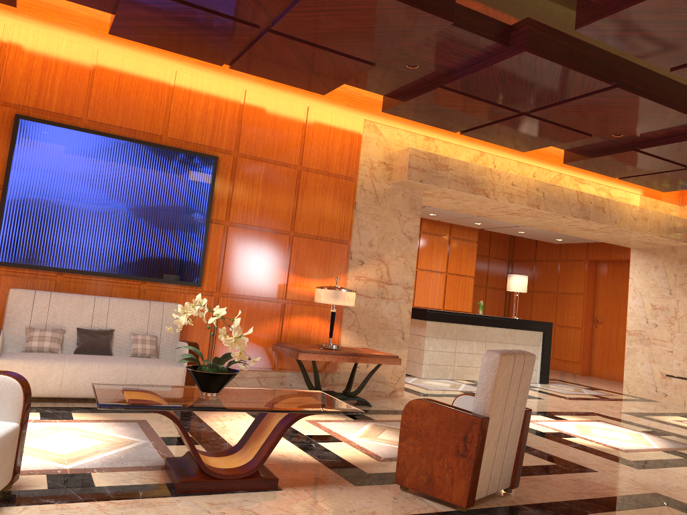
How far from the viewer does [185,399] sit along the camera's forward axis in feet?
11.4

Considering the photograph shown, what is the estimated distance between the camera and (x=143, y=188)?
20.4ft

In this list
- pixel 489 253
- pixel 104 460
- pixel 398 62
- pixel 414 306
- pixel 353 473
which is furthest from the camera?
pixel 489 253

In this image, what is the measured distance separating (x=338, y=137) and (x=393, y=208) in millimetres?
1187

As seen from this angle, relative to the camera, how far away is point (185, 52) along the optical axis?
554 cm

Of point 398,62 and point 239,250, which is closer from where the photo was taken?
point 398,62

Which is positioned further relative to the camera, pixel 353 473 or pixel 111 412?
pixel 111 412

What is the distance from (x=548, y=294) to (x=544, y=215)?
642 cm

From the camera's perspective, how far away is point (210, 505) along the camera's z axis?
3182mm

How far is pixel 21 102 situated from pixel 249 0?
111 inches

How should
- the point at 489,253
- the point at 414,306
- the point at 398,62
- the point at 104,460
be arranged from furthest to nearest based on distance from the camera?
the point at 489,253 → the point at 414,306 → the point at 398,62 → the point at 104,460

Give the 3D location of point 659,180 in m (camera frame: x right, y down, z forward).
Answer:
(4.40, -0.75, 8.29)

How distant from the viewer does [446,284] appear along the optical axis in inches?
510

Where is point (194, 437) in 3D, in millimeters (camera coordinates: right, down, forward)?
(-1137, 1560, 4548)

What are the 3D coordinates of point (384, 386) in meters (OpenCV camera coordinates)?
(0.52, 1.96, 7.61)

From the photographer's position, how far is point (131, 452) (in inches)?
157

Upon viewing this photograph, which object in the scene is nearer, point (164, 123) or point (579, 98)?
point (579, 98)

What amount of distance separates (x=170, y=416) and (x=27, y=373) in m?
2.42

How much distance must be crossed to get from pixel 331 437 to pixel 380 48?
130 inches

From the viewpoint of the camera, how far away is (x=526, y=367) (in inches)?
152

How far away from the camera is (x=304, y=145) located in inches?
283

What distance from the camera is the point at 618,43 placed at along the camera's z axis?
445cm

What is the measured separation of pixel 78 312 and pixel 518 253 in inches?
492
